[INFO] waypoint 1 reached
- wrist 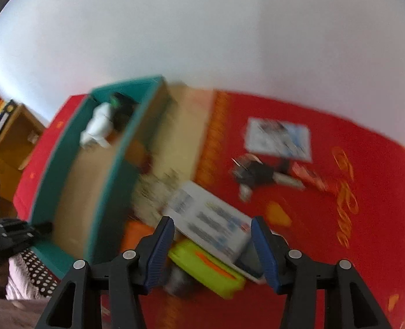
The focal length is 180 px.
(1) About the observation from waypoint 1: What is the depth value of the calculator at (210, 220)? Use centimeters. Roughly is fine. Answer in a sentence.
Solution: By my estimate, the calculator at (210, 220) is 17 cm from the camera.
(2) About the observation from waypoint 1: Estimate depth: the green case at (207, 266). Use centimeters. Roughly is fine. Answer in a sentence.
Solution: The photo places the green case at (207, 266) at a depth of 14 cm.
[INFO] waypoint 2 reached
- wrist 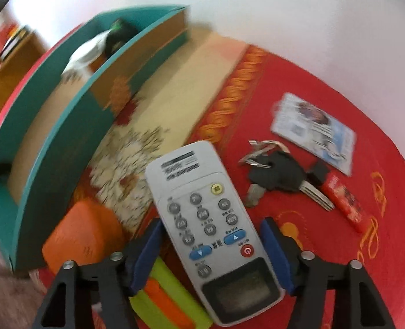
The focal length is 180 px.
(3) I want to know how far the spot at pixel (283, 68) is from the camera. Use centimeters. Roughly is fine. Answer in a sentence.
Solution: Along the camera's viewing axis, the spot at pixel (283, 68) is 17 cm out.
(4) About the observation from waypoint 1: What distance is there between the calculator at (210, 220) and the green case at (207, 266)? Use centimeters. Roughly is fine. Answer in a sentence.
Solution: The distance from the calculator at (210, 220) to the green case at (207, 266) is 5 cm.
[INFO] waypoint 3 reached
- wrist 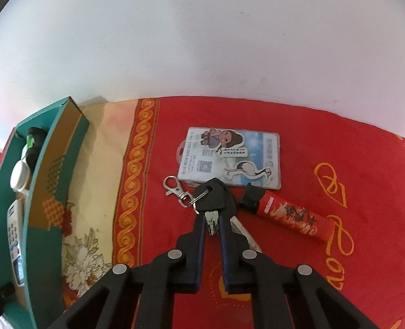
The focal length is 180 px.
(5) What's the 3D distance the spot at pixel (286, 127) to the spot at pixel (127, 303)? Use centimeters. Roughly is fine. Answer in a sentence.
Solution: The Euclidean distance from the spot at pixel (286, 127) to the spot at pixel (127, 303) measures 18 cm.
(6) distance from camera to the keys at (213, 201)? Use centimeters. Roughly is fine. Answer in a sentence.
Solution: The camera sees the keys at (213, 201) at a depth of 13 cm.
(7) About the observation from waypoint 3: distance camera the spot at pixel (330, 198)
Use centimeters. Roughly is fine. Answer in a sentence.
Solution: The distance from the camera to the spot at pixel (330, 198) is 13 cm.
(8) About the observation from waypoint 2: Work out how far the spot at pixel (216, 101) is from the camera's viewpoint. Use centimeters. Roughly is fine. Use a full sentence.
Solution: The distance between the camera and the spot at pixel (216, 101) comes out to 15 cm.
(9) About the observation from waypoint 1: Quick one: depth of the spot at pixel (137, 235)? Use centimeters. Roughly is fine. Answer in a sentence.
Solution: By my estimate, the spot at pixel (137, 235) is 16 cm from the camera.
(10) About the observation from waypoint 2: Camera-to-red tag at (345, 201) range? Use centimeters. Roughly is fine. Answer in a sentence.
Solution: Looking through the camera, the red tag at (345, 201) is about 11 cm away.
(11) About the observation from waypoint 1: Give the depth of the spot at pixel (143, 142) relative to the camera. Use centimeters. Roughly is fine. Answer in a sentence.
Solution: Along the camera's viewing axis, the spot at pixel (143, 142) is 24 cm out.
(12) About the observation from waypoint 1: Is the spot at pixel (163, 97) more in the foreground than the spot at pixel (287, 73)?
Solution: no
